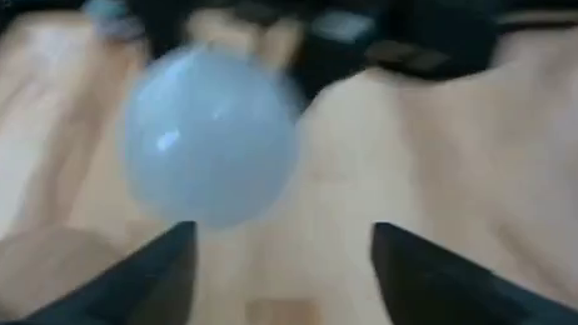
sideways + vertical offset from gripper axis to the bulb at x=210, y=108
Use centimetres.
It's 2.3 centimetres left and 2.8 centimetres up.

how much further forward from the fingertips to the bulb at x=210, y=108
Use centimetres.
Around 3.6 centimetres forward.

